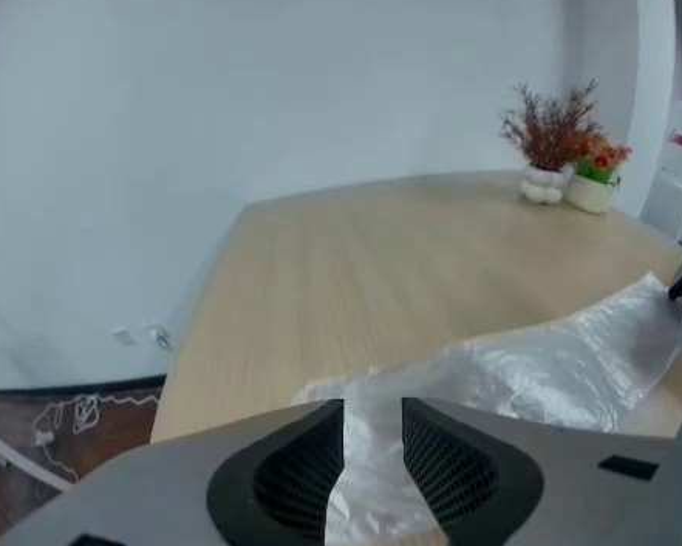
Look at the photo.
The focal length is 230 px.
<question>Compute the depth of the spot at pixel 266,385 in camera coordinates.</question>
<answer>195 millimeters</answer>
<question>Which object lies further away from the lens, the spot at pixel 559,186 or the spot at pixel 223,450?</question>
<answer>the spot at pixel 559,186</answer>
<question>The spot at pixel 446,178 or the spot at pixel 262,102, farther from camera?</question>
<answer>the spot at pixel 446,178</answer>
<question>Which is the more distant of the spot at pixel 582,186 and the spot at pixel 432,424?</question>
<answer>the spot at pixel 582,186</answer>
